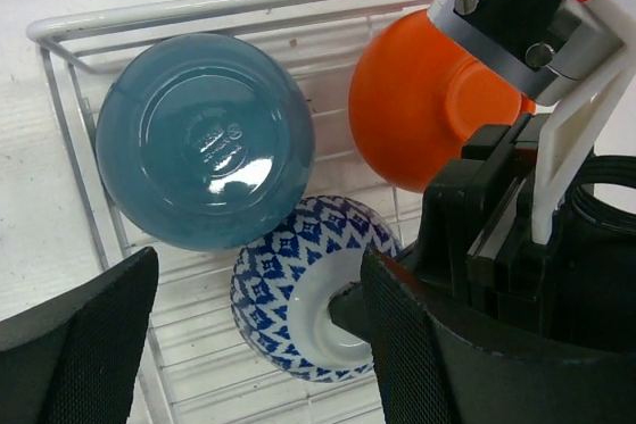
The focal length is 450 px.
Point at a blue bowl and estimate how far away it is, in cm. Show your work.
Position in the image: (205, 141)
Edges: (128, 66), (281, 219)
Apparent size = sqrt((281 - 128)^2 + (219 - 66)^2) = 216 px
Physical size: about 10.4 cm
Distance = focal length * physical size / apparent size = 450 * 10.4 / 216 = 21.7 cm
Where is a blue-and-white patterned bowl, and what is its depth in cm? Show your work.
Position in the image: (288, 275)
Edges: (289, 372), (333, 195)
Apparent size = sqrt((333 - 289)^2 + (372 - 195)^2) = 182 px
Physical size: about 9.9 cm
Distance = focal length * physical size / apparent size = 450 * 9.9 / 182 = 24.5 cm
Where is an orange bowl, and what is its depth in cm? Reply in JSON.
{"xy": [420, 98], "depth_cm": 22.6}
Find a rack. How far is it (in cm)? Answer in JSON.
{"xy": [222, 412], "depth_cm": 33.4}
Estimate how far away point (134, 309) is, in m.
0.128
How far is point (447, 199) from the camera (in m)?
0.120
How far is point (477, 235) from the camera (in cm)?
11.8
